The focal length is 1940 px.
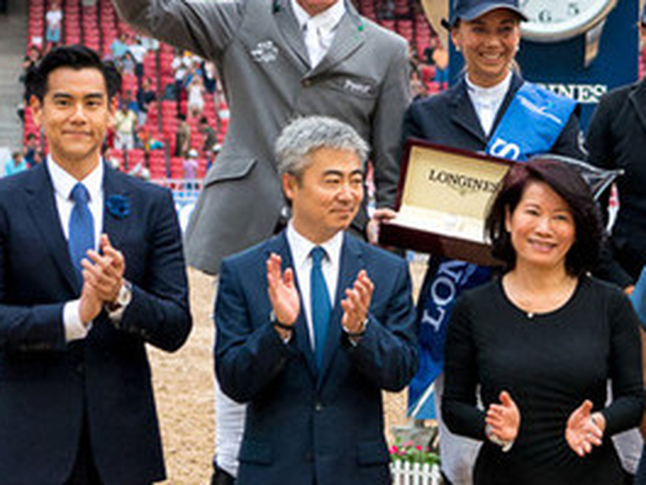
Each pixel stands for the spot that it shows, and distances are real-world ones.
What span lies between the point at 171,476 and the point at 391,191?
16.3 ft

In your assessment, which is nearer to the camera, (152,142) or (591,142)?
(591,142)

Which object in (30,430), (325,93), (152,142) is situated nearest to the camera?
(30,430)

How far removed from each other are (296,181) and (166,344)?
471 mm

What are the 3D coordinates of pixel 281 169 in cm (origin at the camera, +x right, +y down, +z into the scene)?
(-9, -17, 440)

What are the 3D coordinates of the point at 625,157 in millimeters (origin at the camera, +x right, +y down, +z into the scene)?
(777, -219, 4985)

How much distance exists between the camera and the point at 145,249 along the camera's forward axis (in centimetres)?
427

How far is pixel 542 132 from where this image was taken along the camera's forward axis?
4956mm

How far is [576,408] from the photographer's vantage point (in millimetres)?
4129

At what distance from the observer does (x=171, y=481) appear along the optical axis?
9603 mm

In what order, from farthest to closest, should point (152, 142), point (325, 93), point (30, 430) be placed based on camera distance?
point (152, 142) → point (325, 93) → point (30, 430)

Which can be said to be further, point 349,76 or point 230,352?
point 349,76

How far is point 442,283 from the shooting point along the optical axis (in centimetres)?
498

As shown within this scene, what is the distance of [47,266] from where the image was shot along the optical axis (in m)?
4.23

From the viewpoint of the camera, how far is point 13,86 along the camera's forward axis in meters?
33.0

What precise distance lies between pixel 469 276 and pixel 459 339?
783 millimetres

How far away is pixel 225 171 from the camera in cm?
499

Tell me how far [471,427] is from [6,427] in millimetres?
993

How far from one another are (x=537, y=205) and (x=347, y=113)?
2.98 feet

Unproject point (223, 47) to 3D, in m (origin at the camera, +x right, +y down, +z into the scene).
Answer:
(-0.26, -0.51, 5.09)

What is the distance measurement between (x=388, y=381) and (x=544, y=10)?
2371mm

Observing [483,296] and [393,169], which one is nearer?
[483,296]

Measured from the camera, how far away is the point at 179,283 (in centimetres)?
427
